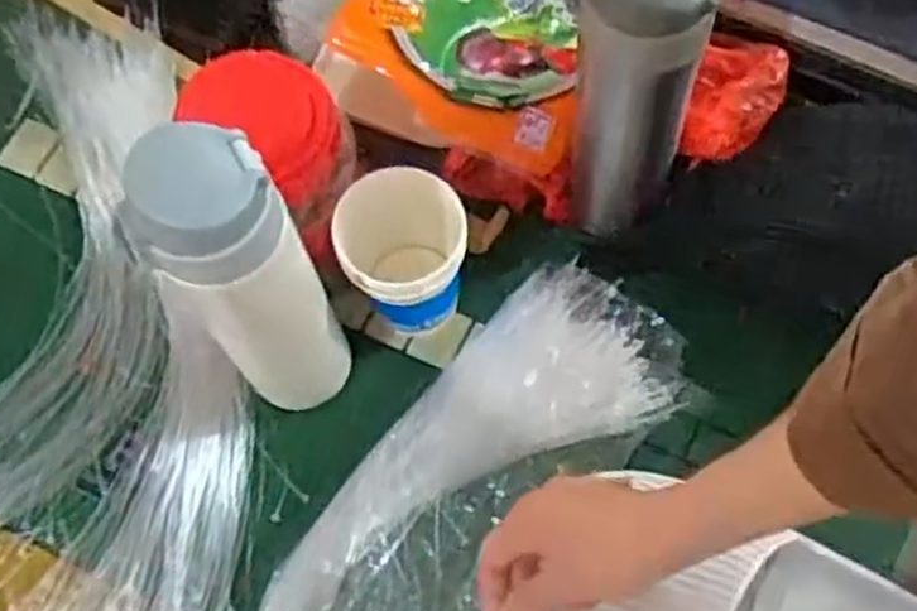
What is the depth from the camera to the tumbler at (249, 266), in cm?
51.5
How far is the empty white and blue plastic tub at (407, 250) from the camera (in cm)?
59.2
